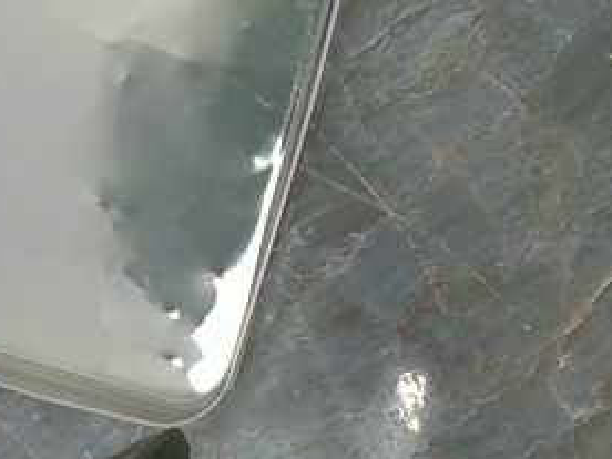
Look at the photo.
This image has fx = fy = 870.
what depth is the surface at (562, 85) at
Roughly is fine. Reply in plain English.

Roughly 10 inches from the viewpoint.

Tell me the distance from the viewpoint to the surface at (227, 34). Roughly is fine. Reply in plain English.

Maybe 10 inches.

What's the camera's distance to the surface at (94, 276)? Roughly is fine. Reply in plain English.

11 inches, roughly.

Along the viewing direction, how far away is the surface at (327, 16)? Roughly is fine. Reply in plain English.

The depth is 10 inches.

